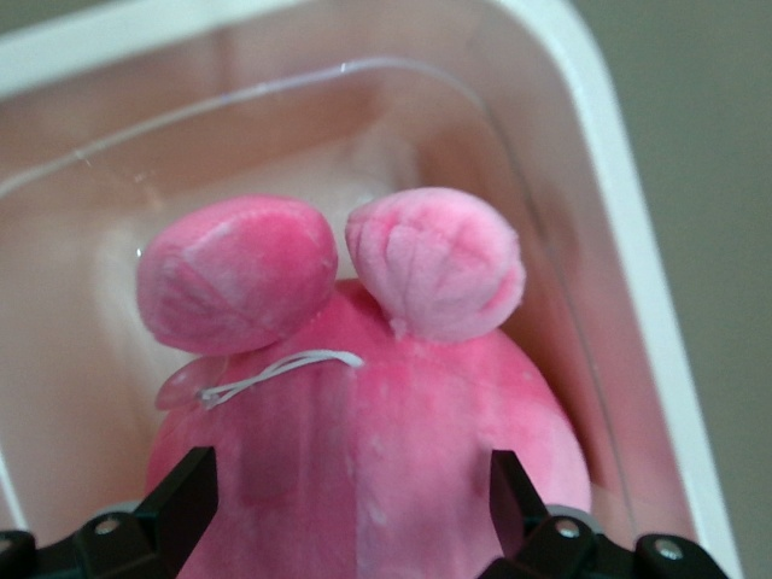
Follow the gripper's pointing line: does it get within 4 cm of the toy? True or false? True.
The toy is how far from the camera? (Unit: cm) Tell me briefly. The camera is 16 cm from the toy.
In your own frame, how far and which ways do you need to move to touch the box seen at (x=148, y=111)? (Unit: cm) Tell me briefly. 7 cm to the left, 12 cm up and 0 cm forward.
